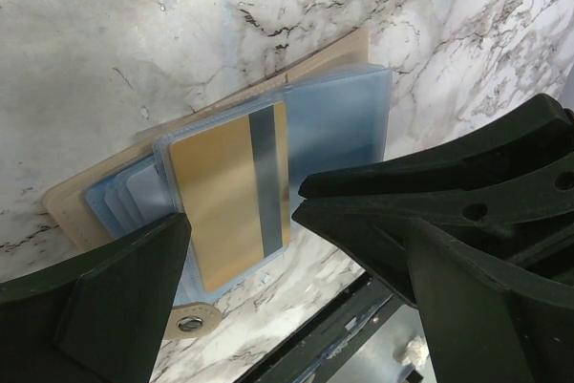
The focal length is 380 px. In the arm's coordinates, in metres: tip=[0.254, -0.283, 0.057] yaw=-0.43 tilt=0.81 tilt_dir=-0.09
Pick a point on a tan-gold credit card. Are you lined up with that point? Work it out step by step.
Tan-gold credit card: pixel (230, 166)
Where the gripper would land, going straight down: (245, 194)
Error right in the picture ≈ -0.005 m
Error up in the picture ≈ 0.018 m
Picture right, in the arm's axes = (cos(yaw), sin(yaw)) = (cos(-0.43), sin(-0.43)) = (0.909, -0.417)
Picture up, in the arm's axes = (-sin(yaw), cos(yaw)) = (0.417, 0.909)
Move = error right * picture right + error up * picture up = -0.005 * (0.909, -0.417) + 0.018 * (0.417, 0.909) = (0.003, 0.018) m
Goal = tip + move = (0.254, -0.283) + (0.003, 0.018) = (0.257, -0.265) m
Length of the move = sqrt(0.003^2 + 0.018^2) = 0.018 m
Lined up (within 0.02 m)? 0.018 < 0.02, so yes
